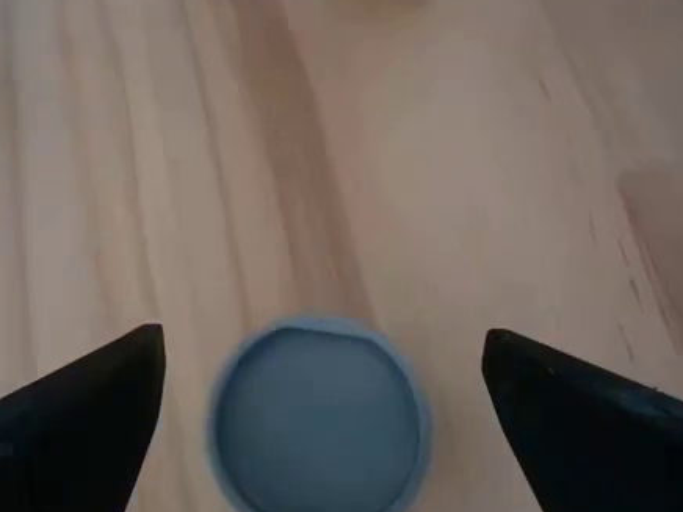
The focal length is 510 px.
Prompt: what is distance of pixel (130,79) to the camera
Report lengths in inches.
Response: 9.4

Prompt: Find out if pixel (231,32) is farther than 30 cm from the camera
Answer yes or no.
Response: no

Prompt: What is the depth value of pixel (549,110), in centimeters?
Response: 22.9

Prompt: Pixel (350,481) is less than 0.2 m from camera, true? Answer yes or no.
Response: yes

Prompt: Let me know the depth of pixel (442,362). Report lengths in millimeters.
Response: 201

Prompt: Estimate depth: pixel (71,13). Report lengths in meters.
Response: 0.249

